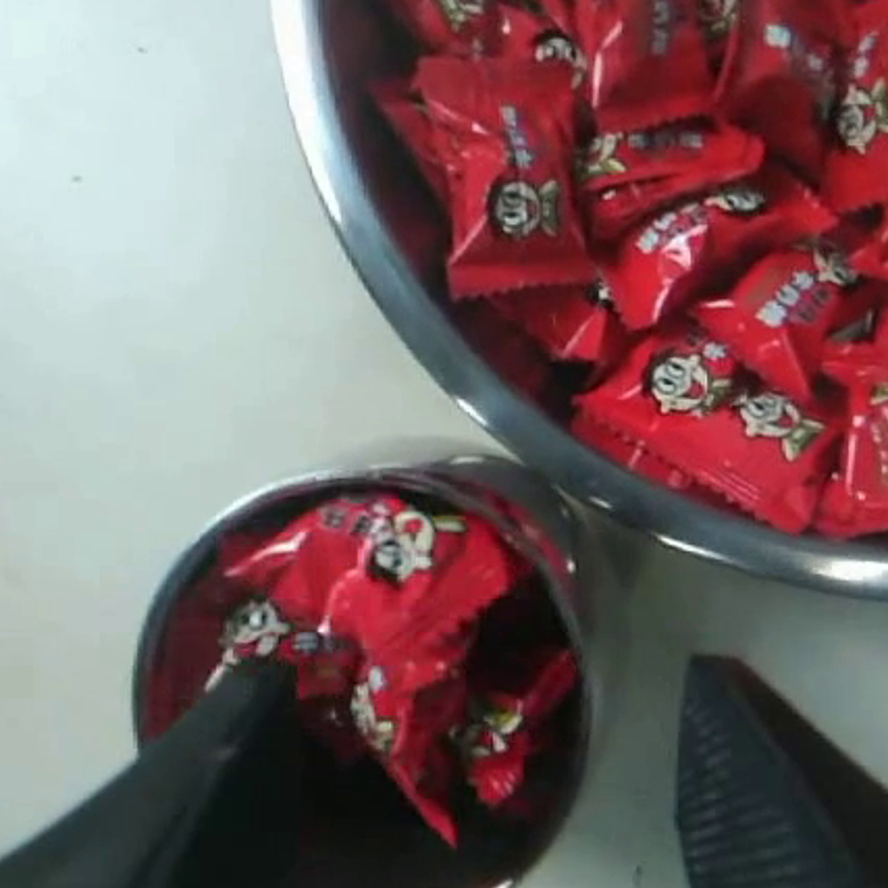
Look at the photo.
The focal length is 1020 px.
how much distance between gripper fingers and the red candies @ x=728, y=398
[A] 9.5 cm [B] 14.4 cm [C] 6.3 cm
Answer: A
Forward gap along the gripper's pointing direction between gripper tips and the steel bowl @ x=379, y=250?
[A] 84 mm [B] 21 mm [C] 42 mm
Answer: A
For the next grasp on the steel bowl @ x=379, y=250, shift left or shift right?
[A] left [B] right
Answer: A
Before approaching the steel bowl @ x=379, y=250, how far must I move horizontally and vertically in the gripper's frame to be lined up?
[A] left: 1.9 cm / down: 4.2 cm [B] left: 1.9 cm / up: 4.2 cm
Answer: B
